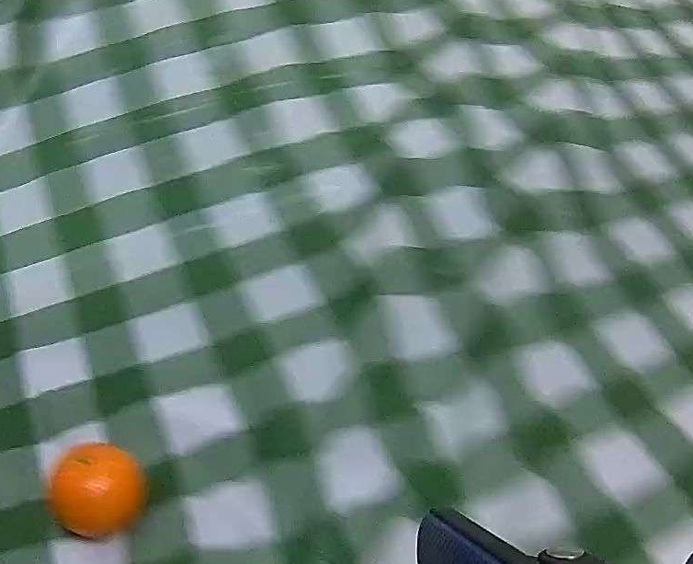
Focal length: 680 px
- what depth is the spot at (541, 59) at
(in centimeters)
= 48.3
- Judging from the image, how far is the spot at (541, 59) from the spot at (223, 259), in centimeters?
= 28.8
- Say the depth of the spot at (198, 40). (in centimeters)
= 43.9
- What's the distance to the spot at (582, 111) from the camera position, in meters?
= 0.444
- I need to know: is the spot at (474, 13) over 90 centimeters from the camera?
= no
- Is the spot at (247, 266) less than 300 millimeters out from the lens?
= no
